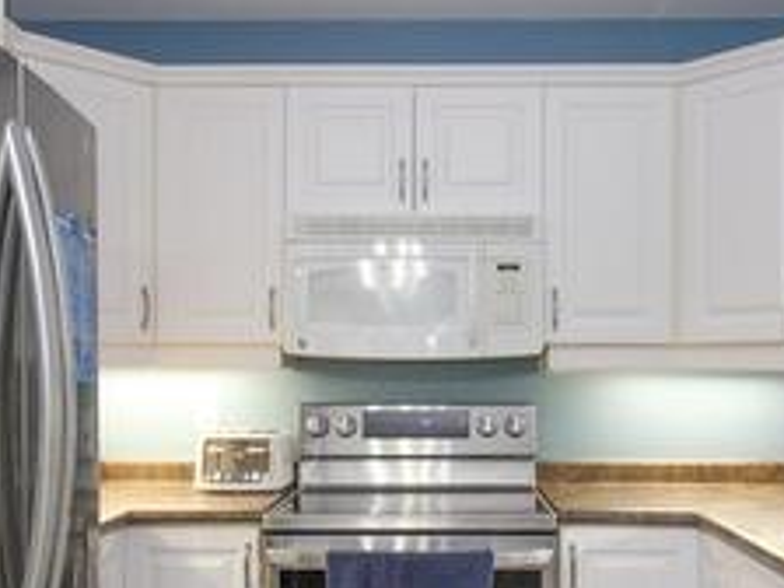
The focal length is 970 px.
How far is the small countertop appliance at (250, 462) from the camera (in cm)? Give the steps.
Edge pixels: (195, 463), (294, 463)
Physical size ~ 29.9 cm
Size in the image = 294 - 195 = 99 px
Distance from the camera = focal length * physical size / size in the image = 970 * 29.9 / 99 = 293.0 cm
